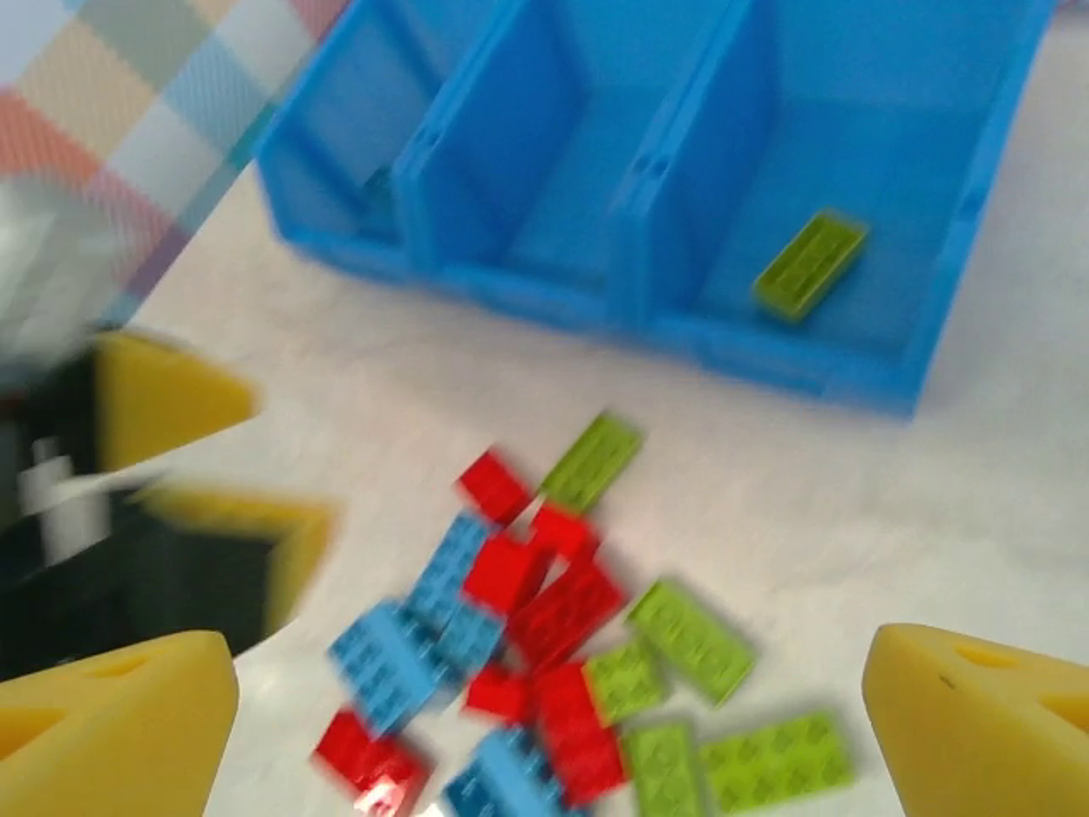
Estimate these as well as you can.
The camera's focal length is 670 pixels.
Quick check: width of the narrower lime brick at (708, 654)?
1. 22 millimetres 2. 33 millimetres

2.

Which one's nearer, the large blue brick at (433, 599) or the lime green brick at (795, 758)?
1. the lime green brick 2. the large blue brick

1.

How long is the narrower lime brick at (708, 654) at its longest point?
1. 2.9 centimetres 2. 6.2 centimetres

2.

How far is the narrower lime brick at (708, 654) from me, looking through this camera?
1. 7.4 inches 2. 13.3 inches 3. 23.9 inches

2.

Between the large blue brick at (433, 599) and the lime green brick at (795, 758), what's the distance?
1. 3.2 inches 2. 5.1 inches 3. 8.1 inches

3.

